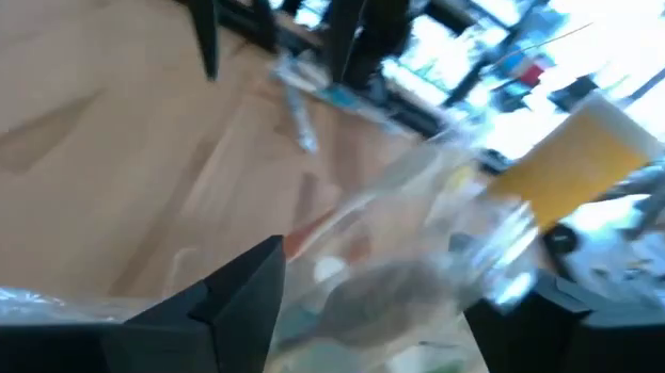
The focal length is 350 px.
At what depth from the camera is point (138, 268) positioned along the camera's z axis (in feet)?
0.718

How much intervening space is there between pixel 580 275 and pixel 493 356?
539 mm

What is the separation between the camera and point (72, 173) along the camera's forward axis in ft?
0.781

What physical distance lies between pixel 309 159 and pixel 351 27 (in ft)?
0.801

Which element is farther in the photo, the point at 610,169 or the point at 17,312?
the point at 610,169

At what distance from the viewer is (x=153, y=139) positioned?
29.3 cm

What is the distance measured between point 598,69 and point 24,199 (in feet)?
13.296

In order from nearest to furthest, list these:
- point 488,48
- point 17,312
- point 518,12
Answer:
point 17,312, point 488,48, point 518,12

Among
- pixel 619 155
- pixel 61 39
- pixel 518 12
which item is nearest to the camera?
pixel 61 39

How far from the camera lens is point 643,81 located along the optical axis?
120.61 inches

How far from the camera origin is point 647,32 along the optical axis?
9.436 ft

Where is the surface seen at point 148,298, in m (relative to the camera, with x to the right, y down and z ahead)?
(-0.112, 0.069, 0.211)

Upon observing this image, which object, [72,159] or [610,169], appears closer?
[72,159]

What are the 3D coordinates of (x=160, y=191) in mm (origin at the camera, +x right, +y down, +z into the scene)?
(-130, 4, 264)

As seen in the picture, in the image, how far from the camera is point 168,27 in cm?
41.3

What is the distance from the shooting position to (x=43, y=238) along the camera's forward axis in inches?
8.02

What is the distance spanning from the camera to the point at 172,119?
1.045 ft

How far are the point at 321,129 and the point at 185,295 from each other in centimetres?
38.2

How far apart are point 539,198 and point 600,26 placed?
348.5 centimetres

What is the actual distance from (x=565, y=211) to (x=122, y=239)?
504 mm

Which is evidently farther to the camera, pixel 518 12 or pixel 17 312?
pixel 518 12

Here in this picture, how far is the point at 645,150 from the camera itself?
0.382m

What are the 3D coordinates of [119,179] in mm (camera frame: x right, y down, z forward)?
(-155, -5, 253)
